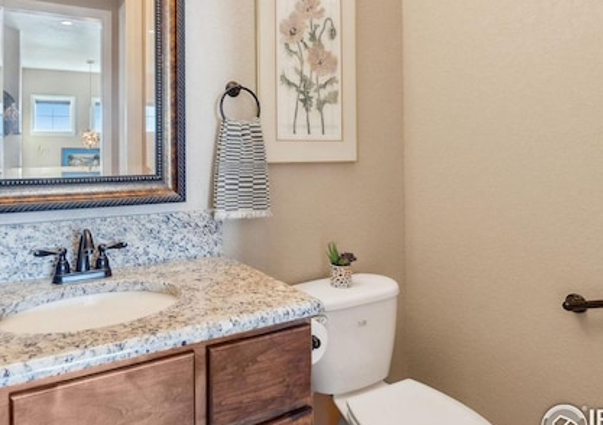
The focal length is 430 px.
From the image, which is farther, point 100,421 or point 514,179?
point 514,179

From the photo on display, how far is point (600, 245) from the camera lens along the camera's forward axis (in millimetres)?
1352

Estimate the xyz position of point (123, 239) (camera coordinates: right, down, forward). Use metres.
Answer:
(-0.51, 0.07, 1.20)

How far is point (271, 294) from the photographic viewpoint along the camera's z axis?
102 cm

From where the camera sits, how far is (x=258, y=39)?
4.62 ft

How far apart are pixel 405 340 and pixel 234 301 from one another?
3.93 feet

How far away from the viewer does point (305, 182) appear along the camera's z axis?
159 cm

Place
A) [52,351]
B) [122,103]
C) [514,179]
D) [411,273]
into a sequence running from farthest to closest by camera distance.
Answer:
[411,273], [514,179], [122,103], [52,351]

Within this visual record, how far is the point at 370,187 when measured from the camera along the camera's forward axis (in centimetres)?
177

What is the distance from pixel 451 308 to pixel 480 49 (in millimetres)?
965

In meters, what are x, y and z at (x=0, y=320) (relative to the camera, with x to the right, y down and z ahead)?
(-0.64, 0.23, 0.89)

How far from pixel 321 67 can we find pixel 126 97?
0.73 metres

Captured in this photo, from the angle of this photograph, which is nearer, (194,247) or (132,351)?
(132,351)

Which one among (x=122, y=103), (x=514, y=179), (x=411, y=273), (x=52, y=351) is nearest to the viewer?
(x=52, y=351)

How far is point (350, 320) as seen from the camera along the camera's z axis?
4.75 ft

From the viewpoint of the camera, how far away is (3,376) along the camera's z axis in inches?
25.3

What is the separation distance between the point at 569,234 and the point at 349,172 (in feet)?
2.34

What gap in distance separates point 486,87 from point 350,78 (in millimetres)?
470

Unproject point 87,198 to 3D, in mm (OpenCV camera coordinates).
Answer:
(-586, -38, 1134)

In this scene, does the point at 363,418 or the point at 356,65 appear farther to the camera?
the point at 356,65

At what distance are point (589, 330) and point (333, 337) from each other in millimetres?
742

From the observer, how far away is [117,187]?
1188 millimetres

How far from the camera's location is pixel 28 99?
3.39 feet
